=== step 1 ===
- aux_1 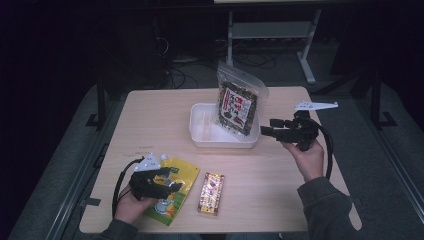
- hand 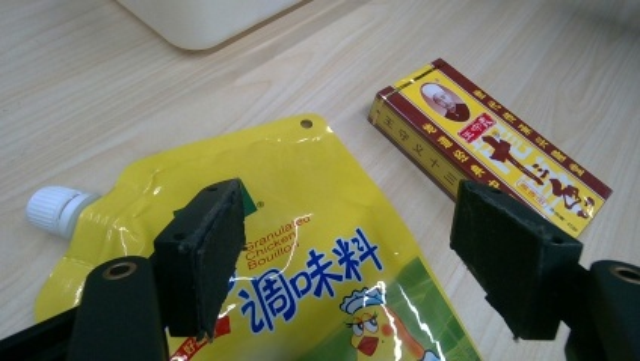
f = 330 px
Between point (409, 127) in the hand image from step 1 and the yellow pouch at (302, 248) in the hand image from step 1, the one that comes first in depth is the yellow pouch at (302, 248) in the hand image from step 1.
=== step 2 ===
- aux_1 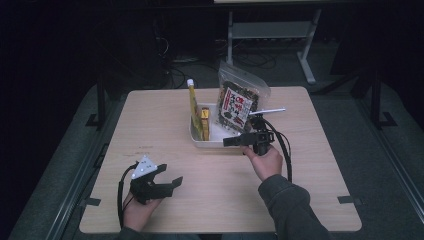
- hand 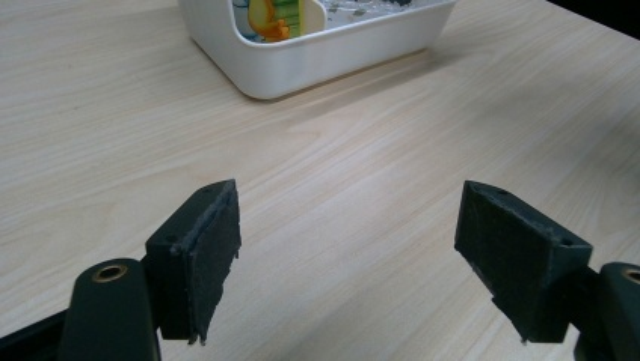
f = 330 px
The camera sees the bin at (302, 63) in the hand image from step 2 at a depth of 23.1 cm.
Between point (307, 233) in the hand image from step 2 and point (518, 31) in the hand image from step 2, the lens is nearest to point (307, 233) in the hand image from step 2.
